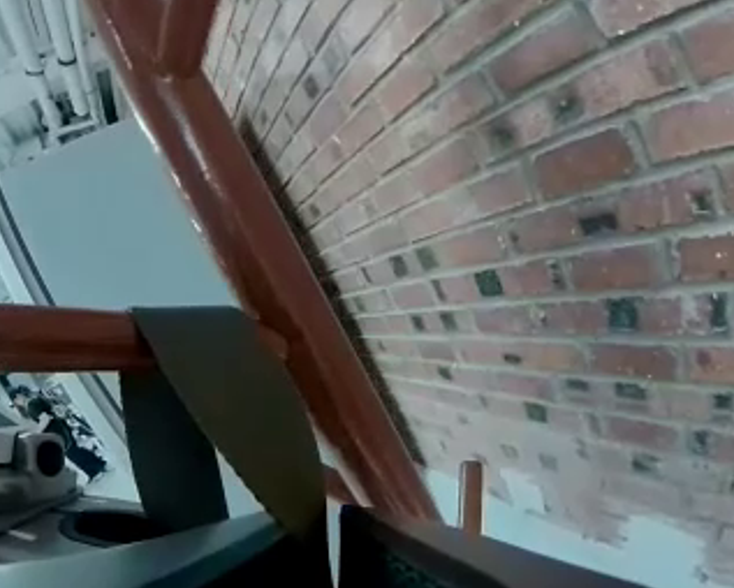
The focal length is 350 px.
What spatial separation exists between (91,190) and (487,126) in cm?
66.4

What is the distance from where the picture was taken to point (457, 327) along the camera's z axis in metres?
0.593

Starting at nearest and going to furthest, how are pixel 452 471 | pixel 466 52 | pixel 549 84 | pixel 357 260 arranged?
pixel 549 84 < pixel 466 52 < pixel 357 260 < pixel 452 471

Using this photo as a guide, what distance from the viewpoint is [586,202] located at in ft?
1.111

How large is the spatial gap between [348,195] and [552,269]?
0.383 metres

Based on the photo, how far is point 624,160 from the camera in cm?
29.0

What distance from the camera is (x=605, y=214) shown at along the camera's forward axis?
328mm

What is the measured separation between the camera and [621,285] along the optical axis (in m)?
0.345

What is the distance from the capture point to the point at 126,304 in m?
0.556

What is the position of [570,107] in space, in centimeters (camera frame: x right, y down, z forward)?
(19.8, -18.6, 30.6)

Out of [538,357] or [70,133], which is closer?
[538,357]

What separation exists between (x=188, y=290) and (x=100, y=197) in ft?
0.812

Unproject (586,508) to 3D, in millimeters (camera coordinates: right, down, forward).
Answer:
(410, 373, 509)

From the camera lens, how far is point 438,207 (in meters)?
0.501

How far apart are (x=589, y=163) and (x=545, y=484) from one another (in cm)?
57.6

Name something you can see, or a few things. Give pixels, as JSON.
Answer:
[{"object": "peg", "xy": [49, 334]}]

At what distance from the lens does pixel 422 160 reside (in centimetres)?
48.1

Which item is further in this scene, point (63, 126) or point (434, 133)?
point (63, 126)
